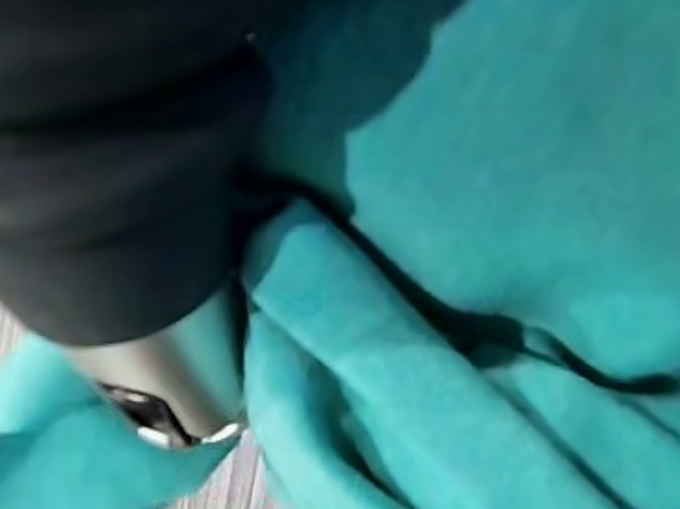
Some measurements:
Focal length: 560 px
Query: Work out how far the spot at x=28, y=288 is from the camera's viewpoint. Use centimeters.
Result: 7.4 centimeters
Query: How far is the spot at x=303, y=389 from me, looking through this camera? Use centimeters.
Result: 7.9 centimeters
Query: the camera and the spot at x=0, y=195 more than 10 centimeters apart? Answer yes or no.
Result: no
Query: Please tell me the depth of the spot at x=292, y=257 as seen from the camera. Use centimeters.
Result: 7.7 centimeters
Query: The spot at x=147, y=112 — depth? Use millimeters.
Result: 64 millimeters
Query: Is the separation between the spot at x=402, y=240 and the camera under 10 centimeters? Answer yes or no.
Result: yes
